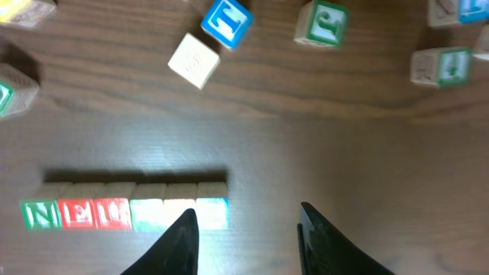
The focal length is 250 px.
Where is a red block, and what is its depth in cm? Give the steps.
Position in the image: (112, 211)
Edge pixels: (95, 215), (130, 213)
Size in the image = √((130 - 95)² + (215 - 213)²) = 35 px
Actual size ≈ 3.1 cm
Depth = focal length × actual size / size in the image = 250 × 3.1 / 35 = 22.1 cm
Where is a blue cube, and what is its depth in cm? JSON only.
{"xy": [228, 19], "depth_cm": 18.8}
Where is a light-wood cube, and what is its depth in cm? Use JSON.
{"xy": [19, 88], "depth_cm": 19.2}
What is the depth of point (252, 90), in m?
0.238
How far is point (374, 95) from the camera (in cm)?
25.4
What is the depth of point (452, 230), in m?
0.322
